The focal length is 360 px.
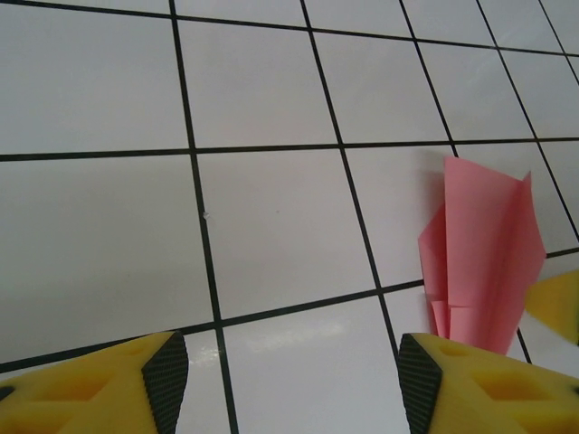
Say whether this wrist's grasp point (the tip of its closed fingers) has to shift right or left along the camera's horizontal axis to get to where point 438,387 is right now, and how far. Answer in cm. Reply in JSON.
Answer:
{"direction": "right", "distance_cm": 2.9}

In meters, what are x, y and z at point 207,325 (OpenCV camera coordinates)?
(-0.041, 0.055, 0.184)

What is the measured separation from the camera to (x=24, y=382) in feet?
0.215

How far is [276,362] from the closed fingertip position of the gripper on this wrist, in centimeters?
10.4

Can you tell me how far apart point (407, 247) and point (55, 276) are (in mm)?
202

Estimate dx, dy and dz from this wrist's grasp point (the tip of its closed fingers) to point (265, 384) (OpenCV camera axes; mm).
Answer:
(-13, 51, 90)

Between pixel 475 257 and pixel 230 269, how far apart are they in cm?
17.1

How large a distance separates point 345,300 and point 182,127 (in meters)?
0.142

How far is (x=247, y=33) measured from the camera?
9.92 inches

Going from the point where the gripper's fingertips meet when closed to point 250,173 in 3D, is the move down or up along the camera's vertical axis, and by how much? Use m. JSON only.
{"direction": "up", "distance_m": 0.062}

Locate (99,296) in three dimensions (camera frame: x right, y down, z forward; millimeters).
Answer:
(-91, 37, 173)

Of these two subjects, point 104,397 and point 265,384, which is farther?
point 265,384

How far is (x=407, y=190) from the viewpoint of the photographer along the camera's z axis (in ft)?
0.828

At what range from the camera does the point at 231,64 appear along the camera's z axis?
9.41 inches

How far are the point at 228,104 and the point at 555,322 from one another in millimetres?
216

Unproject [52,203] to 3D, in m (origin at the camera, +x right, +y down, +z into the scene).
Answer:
(-0.119, -0.008, 0.179)

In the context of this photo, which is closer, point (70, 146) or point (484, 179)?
point (70, 146)

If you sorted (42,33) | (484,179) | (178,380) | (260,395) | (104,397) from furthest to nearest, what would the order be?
(484,179), (42,33), (260,395), (178,380), (104,397)

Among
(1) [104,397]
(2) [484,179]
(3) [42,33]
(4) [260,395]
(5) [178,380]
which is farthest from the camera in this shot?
(2) [484,179]

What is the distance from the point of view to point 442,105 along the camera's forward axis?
0.292 m

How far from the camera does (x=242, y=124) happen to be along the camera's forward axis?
227 millimetres

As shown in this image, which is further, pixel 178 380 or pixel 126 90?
pixel 126 90

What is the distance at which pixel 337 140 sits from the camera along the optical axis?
0.247 metres

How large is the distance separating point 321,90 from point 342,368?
0.185m

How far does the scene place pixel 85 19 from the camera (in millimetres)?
216

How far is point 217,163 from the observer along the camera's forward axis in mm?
214

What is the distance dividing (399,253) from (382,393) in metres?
0.085
